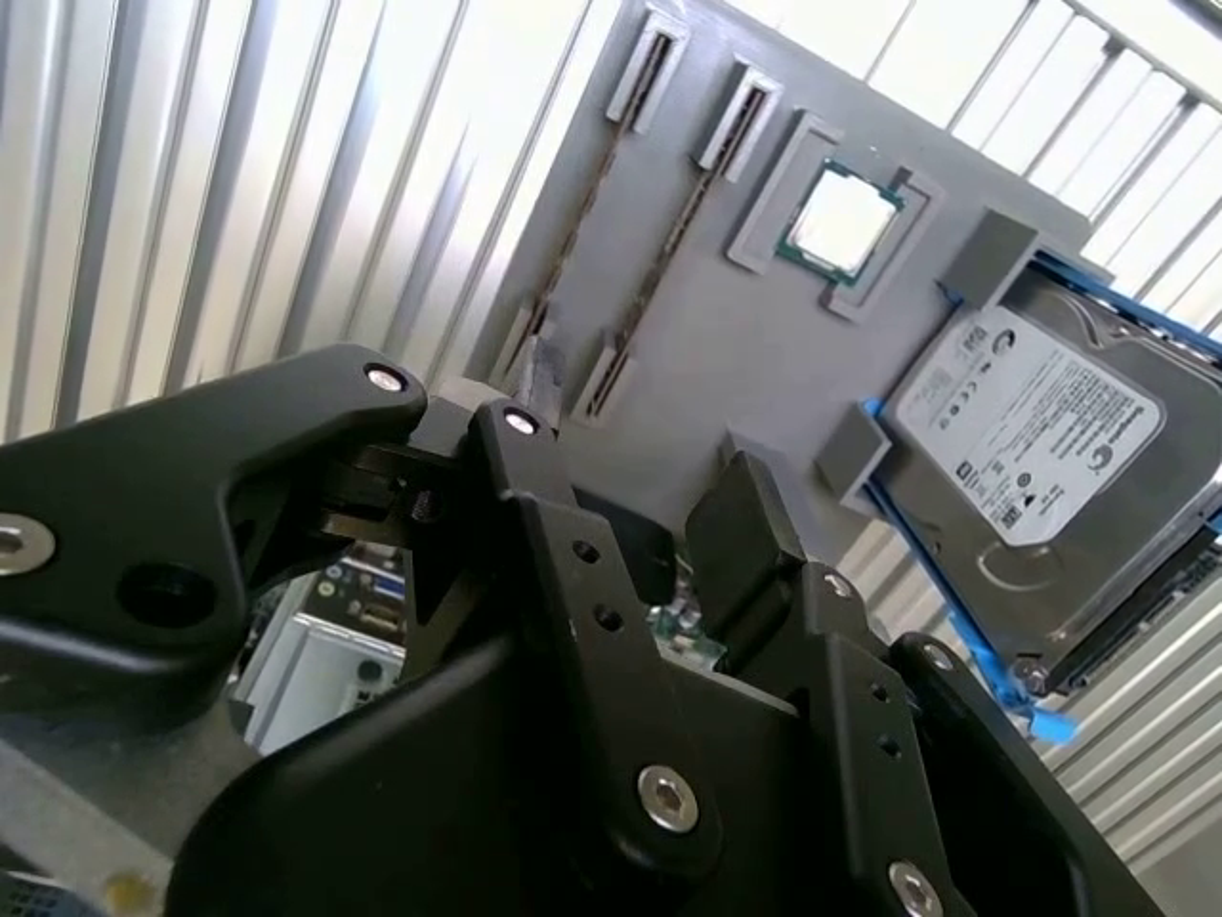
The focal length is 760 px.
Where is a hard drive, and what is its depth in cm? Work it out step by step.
Location: (1041, 449)
Opposite edges: (942, 572), (1179, 347)
Apparent size = √((1179 − 942)² + (572 − 347)²) = 327 px
Physical size ≈ 9.8 cm
Distance from the camera = focal length × physical size / apparent size = 760 × 9.8 / 327 = 22.8 cm
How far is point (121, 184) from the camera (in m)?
0.285
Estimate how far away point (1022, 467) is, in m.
0.246
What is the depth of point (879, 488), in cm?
31.1
